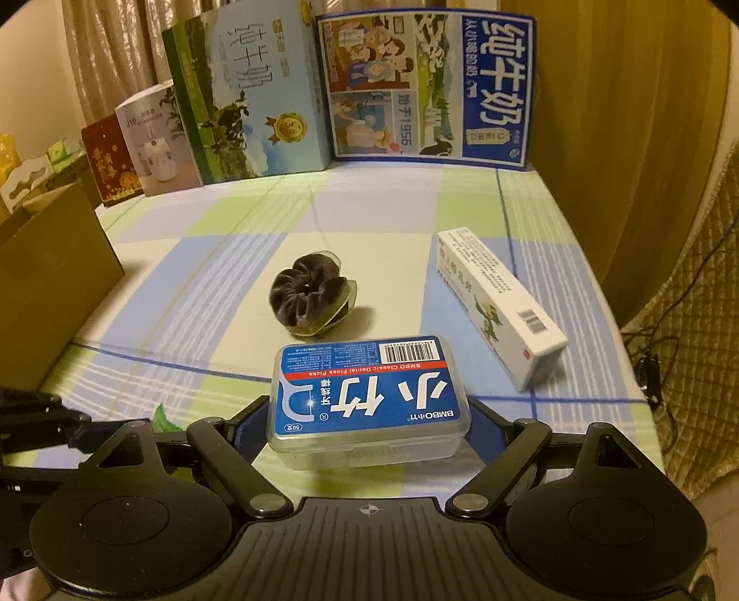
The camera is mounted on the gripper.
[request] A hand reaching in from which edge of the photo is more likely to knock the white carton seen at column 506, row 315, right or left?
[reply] Right.
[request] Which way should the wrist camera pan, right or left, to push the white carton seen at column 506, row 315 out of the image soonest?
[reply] Left.
